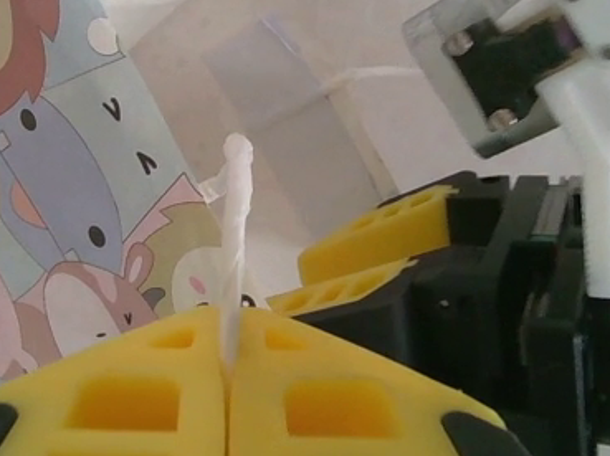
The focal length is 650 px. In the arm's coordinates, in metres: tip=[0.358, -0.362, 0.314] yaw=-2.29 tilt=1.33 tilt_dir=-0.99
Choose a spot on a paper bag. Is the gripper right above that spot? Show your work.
Paper bag: pixel (14, 192)
Spot straight below the gripper: left of the picture
Offset right in the picture ≈ 0.000 m
Offset up in the picture ≈ 0.067 m
Picture right, in the arm's axes = (cos(yaw), sin(yaw)) = (cos(-2.29), sin(-2.29)) = (-0.659, -0.752)
Picture up, in the arm's axes = (-sin(yaw), cos(yaw)) = (0.752, -0.659)
Move = offset right × picture right + offset up × picture up = 0.000 × (-0.659, -0.752) + 0.067 × (0.752, -0.659) = (0.050, -0.044) m
Goal = tip + move = (0.358, -0.362) + (0.050, -0.044) = (0.408, -0.406) m
Length of the move = √(0.050² + (-0.044)²) = 0.067 m
Lined up (within 0.02 m)? 0.067 ≥ 0.02, so no
